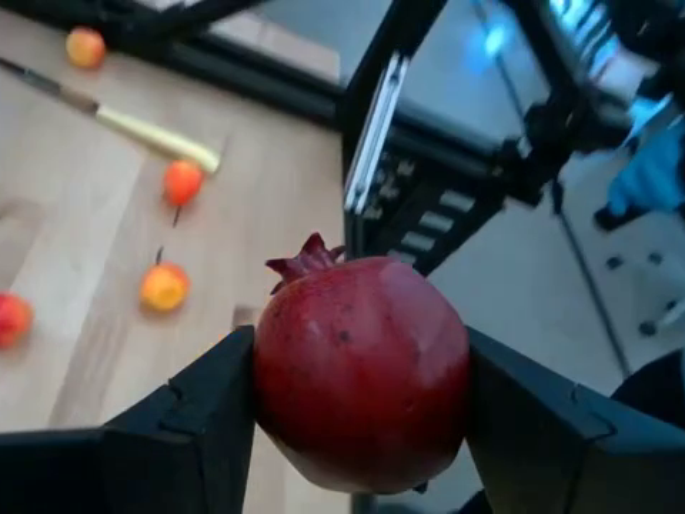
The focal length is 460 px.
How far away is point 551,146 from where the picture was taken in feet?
1.88

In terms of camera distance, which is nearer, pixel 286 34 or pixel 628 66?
pixel 628 66

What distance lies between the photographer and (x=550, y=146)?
1.887 ft

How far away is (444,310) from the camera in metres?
0.10

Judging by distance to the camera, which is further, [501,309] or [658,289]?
[658,289]

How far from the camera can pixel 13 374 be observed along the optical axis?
250 millimetres

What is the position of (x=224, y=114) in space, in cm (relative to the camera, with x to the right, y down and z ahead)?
(-12.1, -14.5, 46.6)

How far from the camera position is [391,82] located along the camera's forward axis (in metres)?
0.47

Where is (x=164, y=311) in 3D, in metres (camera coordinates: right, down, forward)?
(-0.124, 0.038, 0.314)

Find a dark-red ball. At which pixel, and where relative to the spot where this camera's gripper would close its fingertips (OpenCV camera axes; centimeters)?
(360, 374), offset (0.0, 0.1, -2.6)

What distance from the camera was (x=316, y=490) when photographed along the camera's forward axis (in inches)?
11.43

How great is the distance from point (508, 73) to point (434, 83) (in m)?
0.83

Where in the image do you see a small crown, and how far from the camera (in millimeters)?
[307, 260], 112 millimeters

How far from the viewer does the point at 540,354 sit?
1.83 metres

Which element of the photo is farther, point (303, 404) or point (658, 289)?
point (658, 289)

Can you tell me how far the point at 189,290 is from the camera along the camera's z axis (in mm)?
332

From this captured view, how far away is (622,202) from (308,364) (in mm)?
509

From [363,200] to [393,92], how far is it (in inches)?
4.50

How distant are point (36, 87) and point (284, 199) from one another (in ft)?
0.76
